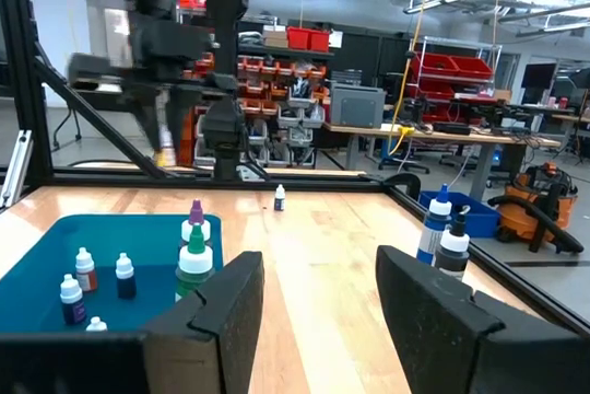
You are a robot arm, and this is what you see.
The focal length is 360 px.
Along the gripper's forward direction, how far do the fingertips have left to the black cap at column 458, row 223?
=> Looks like 25 cm.
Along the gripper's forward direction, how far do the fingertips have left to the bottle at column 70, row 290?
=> Looks like 18 cm.
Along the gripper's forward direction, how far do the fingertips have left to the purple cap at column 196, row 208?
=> Looks like 22 cm.
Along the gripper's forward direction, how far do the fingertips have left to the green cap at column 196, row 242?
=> Looks like 17 cm.
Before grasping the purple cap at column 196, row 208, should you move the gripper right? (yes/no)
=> No
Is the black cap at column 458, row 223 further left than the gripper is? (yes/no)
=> No
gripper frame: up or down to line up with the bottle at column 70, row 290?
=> For pointing at the bottle at column 70, row 290, the required vertical shift in the end effector's frame is down.
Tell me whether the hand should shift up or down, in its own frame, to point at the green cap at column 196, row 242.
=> To aim directly at the green cap at column 196, row 242, the end effector must shift, in its own frame, down.
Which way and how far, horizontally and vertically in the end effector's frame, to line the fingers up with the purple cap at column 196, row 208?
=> It's 10 cm to the left and 7 cm down in the gripper's frame.
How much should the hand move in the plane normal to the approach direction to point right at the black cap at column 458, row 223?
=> Aligning the claw with the black cap at column 458, row 223 in the end effector's frame takes 18 cm to the right and 10 cm down.
